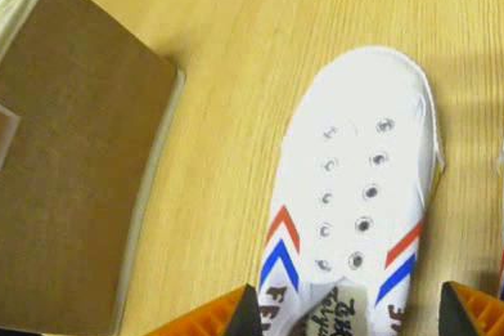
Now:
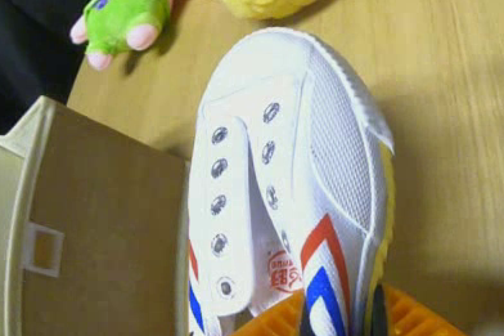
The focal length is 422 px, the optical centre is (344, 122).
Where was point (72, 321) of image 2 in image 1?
[4, 228]
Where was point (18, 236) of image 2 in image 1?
out of view
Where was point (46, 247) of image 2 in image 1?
out of view
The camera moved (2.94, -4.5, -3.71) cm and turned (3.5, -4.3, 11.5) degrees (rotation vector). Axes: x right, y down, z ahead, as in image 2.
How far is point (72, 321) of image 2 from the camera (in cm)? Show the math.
Same point in image 1: (4, 228)
Lens distortion: too large to triangulate
Depth ≈ 23.2 cm
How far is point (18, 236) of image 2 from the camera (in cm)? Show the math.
Same point in image 1: out of view, so can't triangulate
Depth ≈ 21.9 cm
